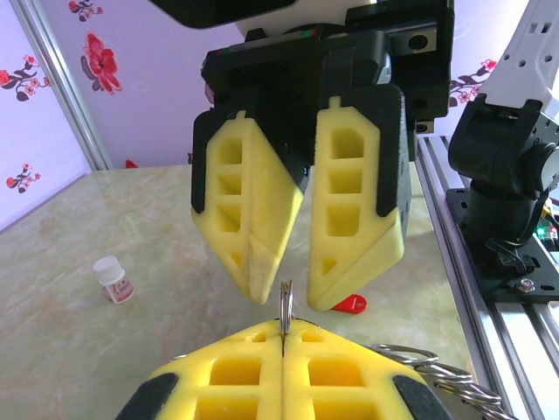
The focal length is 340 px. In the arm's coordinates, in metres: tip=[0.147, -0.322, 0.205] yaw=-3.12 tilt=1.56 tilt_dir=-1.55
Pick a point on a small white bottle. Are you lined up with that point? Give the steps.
Small white bottle: pixel (115, 283)
Going straight down, the gripper lands at: (283, 317)
Error right in the image ≈ -0.220 m
Error up in the image ≈ 0.220 m
Image right, in the arm's axes = (cos(yaw), sin(yaw)) = (cos(-3.12), sin(-3.12)) = (-1.000, -0.022)
Image up, in the arm's axes = (-sin(yaw), cos(yaw)) = (0.022, -1.000)
Move = error right × image right + error up × image up = -0.220 × (-1.000, -0.022) + 0.220 × (0.022, -1.000) = (0.225, -0.215) m
New position = tip + move = (0.147, -0.322) + (0.225, -0.215) = (0.372, -0.537) m
Distance to move = √(0.225² + (-0.215)²) = 0.311 m
Lined up (within 0.02 m)? 0.311 ≥ 0.02, so no
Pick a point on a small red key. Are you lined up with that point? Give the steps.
Small red key: pixel (354, 304)
Going straight down, the gripper lands at: (283, 317)
Error right in the image ≈ 0.037 m
Error up in the image ≈ 0.179 m
Image right, in the arm's axes = (cos(yaw), sin(yaw)) = (cos(-3.12), sin(-3.12)) = (-1.000, -0.022)
Image up, in the arm's axes = (-sin(yaw), cos(yaw)) = (0.022, -1.000)
Move = error right × image right + error up × image up = 0.037 × (-1.000, -0.022) + 0.179 × (0.022, -1.000) = (-0.033, -0.180) m
New position = tip + move = (0.147, -0.322) + (-0.033, -0.180) = (0.114, -0.502) m
Distance to move = √((-0.033)² + (-0.180)²) = 0.183 m
Lined up (within 0.02 m)? 0.183 ≥ 0.02, so no
